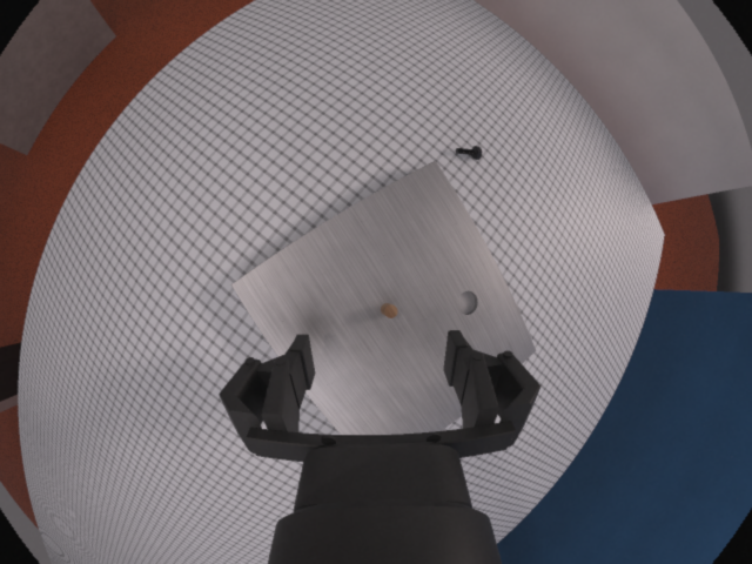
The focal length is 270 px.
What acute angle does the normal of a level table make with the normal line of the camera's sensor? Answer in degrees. 10°
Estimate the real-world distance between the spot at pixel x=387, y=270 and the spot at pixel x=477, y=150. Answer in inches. 5 inches
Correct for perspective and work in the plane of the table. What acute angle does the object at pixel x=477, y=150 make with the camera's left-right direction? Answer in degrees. 5°
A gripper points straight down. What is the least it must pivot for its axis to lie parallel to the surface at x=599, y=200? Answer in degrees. 90°
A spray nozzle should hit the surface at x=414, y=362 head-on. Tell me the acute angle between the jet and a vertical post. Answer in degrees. 0°
